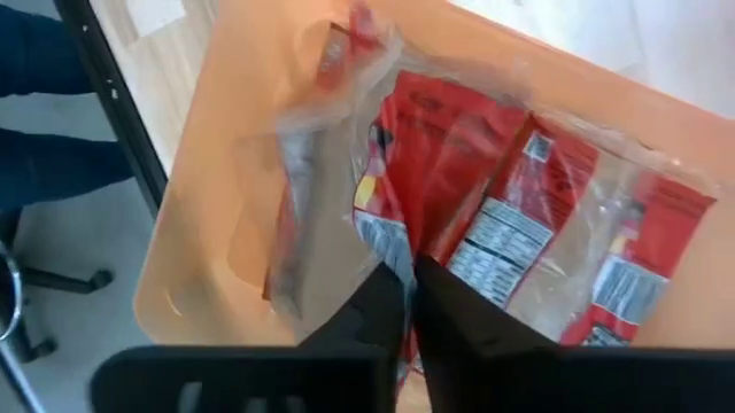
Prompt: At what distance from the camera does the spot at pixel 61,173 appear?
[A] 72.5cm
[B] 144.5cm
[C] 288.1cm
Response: [A]

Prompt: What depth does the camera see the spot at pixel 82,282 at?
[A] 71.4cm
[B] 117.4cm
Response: [B]

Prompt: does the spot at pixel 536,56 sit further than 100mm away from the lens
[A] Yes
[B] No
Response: [A]

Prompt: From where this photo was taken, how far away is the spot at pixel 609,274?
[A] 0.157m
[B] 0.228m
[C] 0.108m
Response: [A]

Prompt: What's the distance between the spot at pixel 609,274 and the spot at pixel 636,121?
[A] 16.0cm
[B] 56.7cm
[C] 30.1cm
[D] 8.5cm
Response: [D]

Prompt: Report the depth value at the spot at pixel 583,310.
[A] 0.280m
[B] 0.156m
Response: [B]

